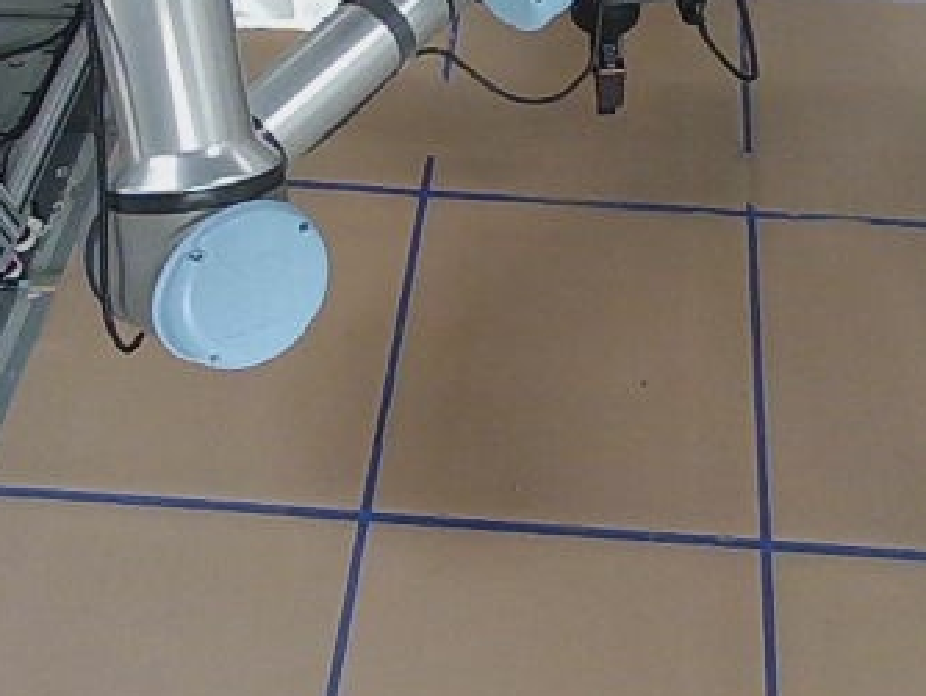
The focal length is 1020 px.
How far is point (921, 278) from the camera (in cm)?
118.7
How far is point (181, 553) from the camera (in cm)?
100.4
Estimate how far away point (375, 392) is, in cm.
110.4
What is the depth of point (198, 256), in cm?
63.6
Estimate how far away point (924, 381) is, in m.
1.11
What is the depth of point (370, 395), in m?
1.10
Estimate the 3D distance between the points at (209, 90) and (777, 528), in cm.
68.7
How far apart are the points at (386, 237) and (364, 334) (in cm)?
13.2
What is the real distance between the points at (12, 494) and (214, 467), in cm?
19.9
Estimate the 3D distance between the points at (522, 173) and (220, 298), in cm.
65.2
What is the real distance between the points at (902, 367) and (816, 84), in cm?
42.0
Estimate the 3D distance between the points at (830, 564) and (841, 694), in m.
0.12
